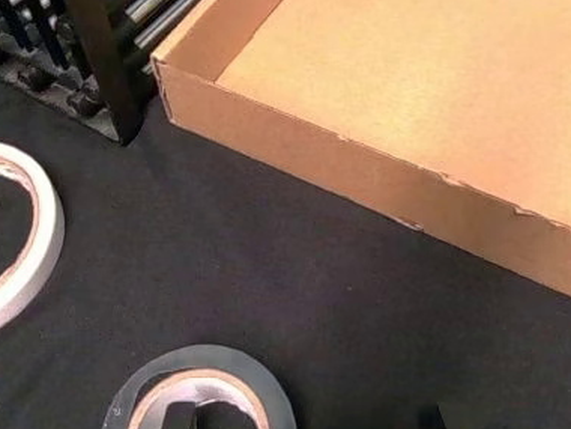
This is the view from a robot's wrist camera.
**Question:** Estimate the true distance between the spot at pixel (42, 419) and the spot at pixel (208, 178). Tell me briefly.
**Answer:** roughly 4.5 in

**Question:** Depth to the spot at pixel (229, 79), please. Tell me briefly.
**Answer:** 11.3 in from the camera.

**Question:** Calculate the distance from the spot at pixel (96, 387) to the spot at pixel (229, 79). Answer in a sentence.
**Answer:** They're about 6.1 in apart.

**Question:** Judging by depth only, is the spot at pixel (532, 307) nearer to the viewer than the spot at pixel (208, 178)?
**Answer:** Yes

